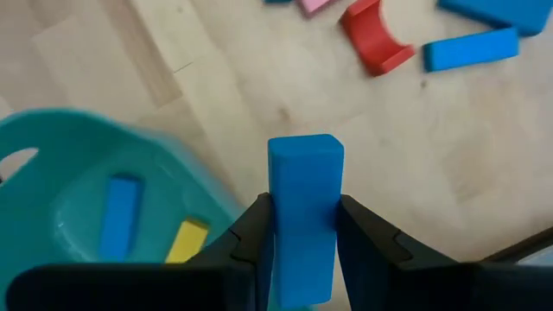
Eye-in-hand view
Operator: Would shifting the blue bar block at (488, 47) a little to the right in the picture bring it closer to the red arch block at (383, 54) there?
Robot: no
Operator: Which is horizontally closer to the image's right edge, the red arch block at (383, 54) or the blue bar block at (488, 47)?
Robot: the blue bar block
